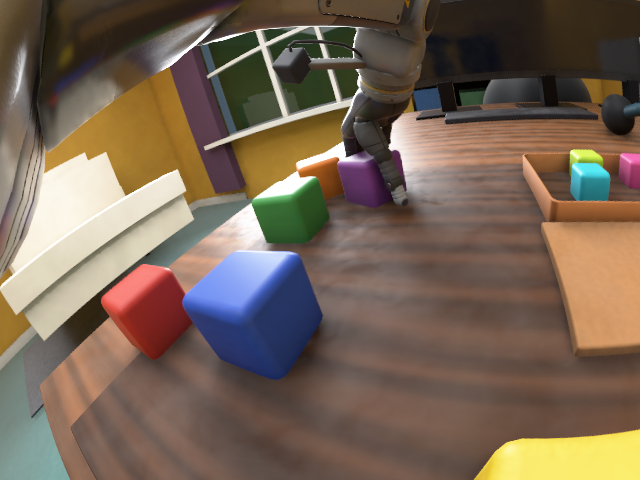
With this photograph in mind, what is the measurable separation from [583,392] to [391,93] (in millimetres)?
280

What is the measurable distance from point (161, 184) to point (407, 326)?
2083 mm

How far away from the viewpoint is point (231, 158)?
124.72 inches

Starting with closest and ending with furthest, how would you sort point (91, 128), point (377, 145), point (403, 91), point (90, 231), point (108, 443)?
point (108, 443) → point (403, 91) → point (377, 145) → point (90, 231) → point (91, 128)

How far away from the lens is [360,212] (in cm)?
34.2

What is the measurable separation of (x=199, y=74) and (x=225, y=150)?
38.61 inches

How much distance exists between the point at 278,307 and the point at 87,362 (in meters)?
0.268

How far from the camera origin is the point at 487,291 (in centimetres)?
16.9

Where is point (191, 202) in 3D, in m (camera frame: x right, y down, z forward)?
(-1.991, -0.581, 4.065)

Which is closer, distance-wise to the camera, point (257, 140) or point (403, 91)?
point (403, 91)

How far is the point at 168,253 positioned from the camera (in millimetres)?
2707

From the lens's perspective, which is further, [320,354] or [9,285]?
[9,285]

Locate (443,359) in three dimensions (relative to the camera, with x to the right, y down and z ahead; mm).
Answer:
(69, 67, 138)

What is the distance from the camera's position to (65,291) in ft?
3.982

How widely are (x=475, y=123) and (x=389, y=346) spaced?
79.3 centimetres

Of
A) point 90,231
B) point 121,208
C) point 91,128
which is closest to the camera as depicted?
point 90,231

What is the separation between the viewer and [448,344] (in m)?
0.146

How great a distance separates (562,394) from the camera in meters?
0.088

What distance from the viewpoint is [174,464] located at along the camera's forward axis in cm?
11.2

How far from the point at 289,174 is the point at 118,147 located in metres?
2.383

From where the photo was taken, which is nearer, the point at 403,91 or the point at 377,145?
the point at 403,91

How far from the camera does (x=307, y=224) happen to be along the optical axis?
30.9cm

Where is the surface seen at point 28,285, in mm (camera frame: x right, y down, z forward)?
(-1644, 257, 977)
